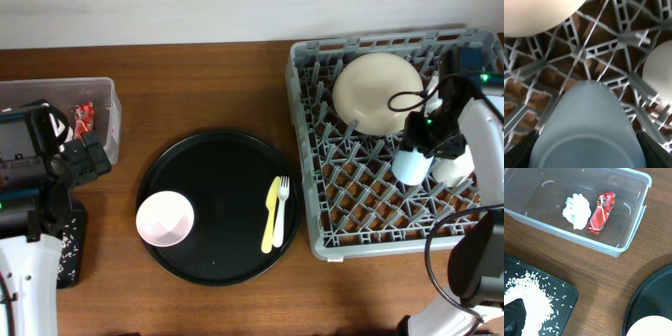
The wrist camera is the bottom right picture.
**For the fingertips to meet the tissue at (576, 210), what sideways, vertical and forward/back shift is required, in mm? No need to be exact. Digits only. Use signs: + is right and down and forward.**
[-57, -1, +309]

**Looking down the gripper's axis, how far ahead of the tips is the red wrapper at (600, 212), in mm? No need to be exact. Digits only.**
306

